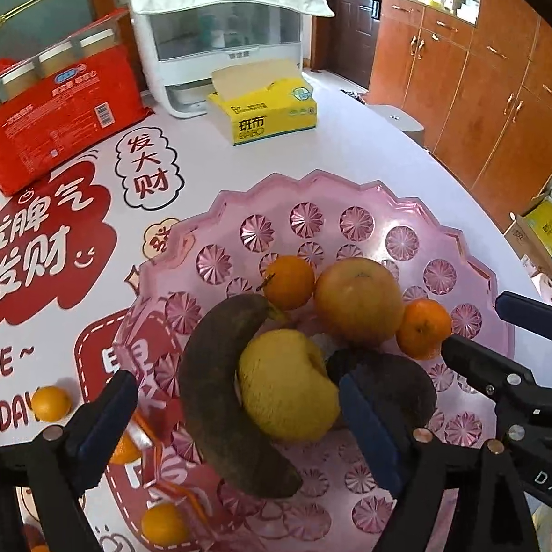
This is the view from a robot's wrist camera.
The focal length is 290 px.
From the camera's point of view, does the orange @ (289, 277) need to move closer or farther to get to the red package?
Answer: farther
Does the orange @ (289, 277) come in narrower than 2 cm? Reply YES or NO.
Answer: NO
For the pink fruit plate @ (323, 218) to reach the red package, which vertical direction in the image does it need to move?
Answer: up
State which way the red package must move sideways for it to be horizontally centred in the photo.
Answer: right
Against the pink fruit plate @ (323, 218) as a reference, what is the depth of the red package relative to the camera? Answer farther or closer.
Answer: farther
